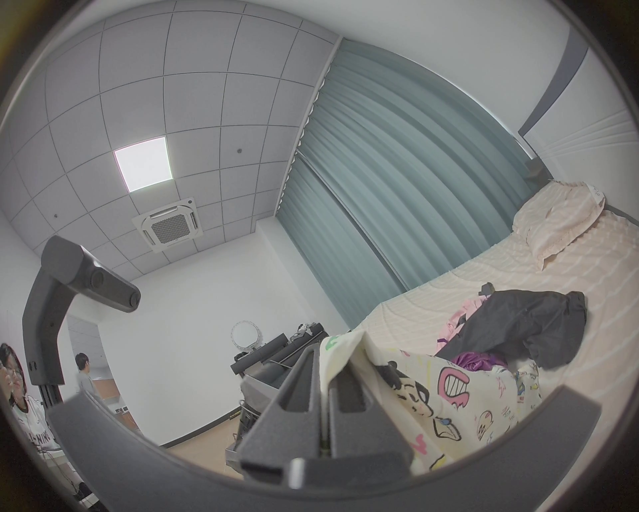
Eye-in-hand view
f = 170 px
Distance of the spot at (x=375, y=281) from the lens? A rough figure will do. 220 cm
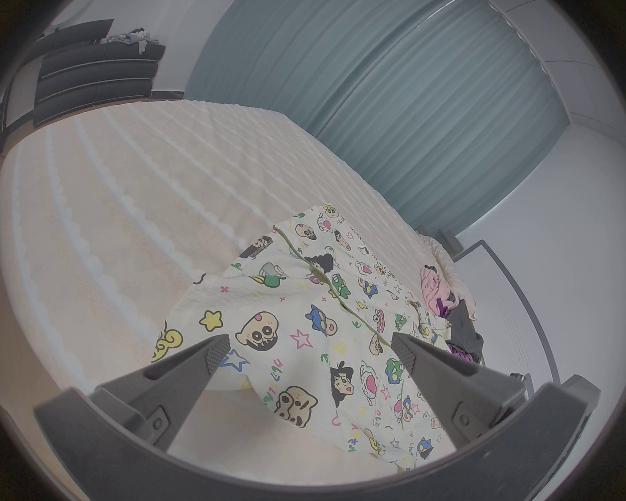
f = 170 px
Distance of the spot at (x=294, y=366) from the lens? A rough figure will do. 16 cm
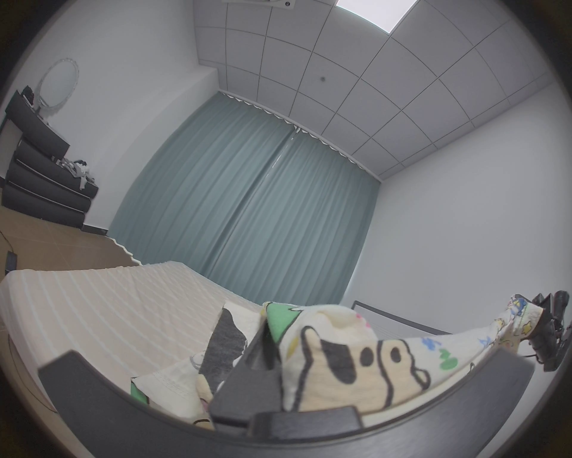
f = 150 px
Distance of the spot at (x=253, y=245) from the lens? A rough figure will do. 179 cm
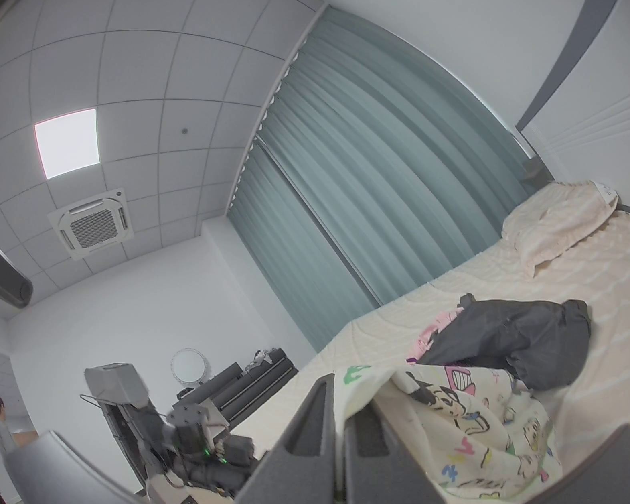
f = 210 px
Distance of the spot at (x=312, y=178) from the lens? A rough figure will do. 211 cm
